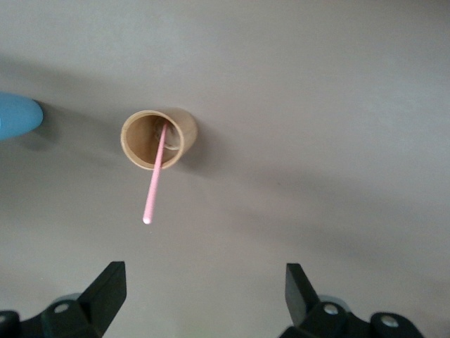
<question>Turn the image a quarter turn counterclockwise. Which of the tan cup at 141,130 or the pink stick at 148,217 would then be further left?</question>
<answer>the tan cup</answer>
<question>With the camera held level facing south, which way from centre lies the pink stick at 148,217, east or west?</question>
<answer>east</answer>
